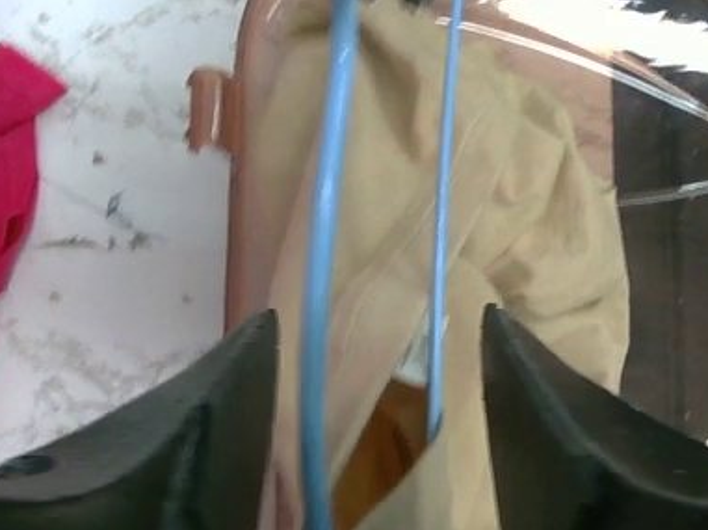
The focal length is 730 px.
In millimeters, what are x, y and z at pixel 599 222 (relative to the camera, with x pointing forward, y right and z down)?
(343, 117, -20)

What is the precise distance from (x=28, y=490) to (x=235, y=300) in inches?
9.05

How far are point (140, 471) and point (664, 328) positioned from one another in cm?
36.1

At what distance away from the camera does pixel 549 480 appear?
8.8 centimetres

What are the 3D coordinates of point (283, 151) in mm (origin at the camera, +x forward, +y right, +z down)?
(303, -29, -47)

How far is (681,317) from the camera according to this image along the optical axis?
38.2 cm

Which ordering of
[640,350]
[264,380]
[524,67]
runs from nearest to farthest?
1. [264,380]
2. [640,350]
3. [524,67]

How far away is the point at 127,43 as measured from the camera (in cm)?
44.7

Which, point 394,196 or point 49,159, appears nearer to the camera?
point 394,196

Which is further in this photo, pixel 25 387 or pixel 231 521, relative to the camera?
pixel 25 387

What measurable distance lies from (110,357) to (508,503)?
344mm

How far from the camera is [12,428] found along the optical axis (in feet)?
1.37

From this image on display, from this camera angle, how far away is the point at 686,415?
0.37 m

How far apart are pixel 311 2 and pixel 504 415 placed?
0.834 feet

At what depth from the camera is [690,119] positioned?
1.293ft

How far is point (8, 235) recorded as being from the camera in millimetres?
425

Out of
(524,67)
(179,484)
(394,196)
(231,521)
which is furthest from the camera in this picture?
(524,67)

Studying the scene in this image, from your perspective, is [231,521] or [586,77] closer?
[231,521]

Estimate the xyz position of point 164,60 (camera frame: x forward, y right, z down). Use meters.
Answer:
(0.443, -0.115, -0.124)

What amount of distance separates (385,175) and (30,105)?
270 millimetres

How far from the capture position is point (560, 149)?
0.33m

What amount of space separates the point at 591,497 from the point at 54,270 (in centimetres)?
41.1

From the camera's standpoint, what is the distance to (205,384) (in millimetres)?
103
